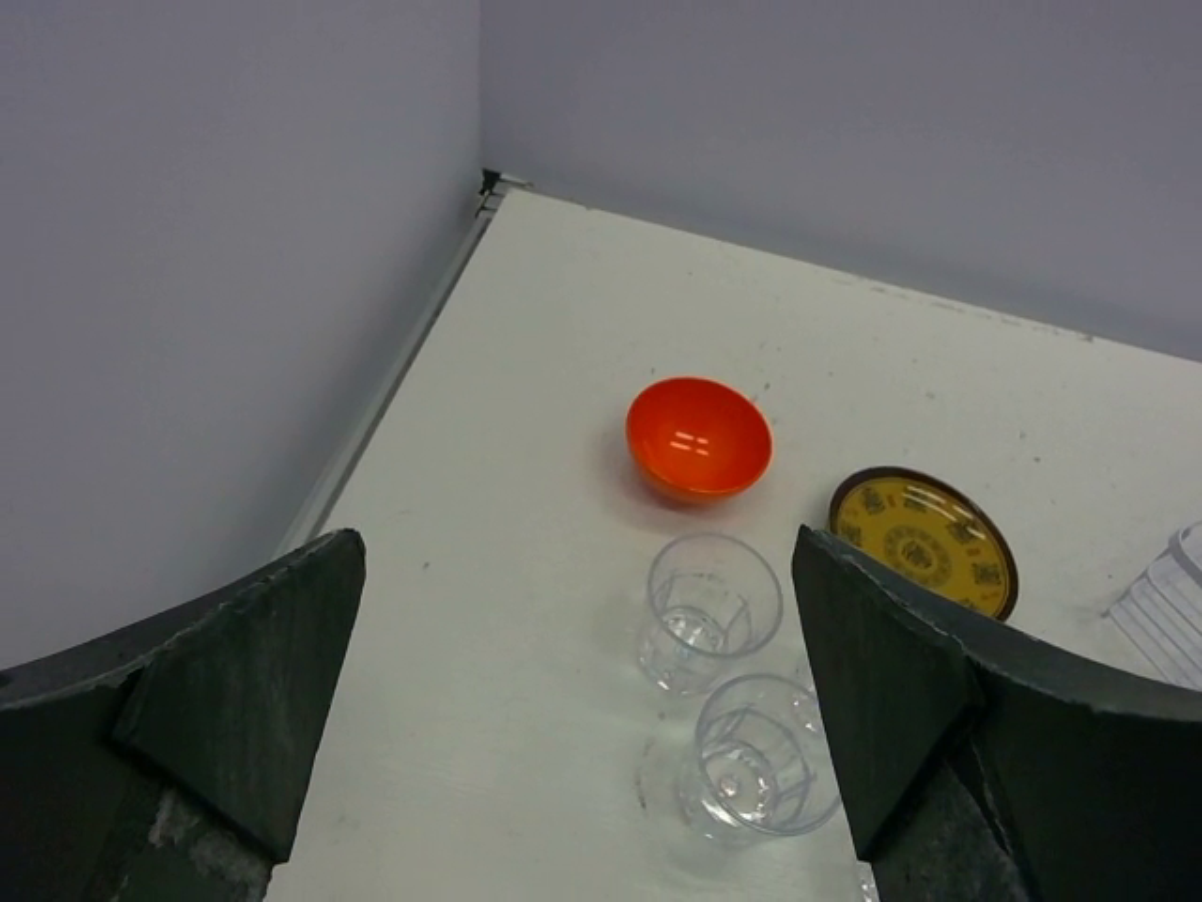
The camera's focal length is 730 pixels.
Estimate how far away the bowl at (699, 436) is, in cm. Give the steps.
Real span: about 11.3 cm
Opposite edges: (628, 439), (772, 439)
Apparent span = 772 - 628 = 144 px
Depth = focal length * real span / apparent span = 730 * 11.3 / 144 = 57.3 cm
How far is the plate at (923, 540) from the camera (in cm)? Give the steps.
Real span: about 15.1 cm
Opposite edges: (837, 487), (1017, 577)
Apparent span = sqrt((1017 - 837)^2 + (577 - 487)^2) = 201 px
Depth = focal length * real span / apparent span = 730 * 15.1 / 201 = 54.8 cm
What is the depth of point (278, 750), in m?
0.109
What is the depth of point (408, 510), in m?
0.544
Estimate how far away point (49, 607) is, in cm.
33.2
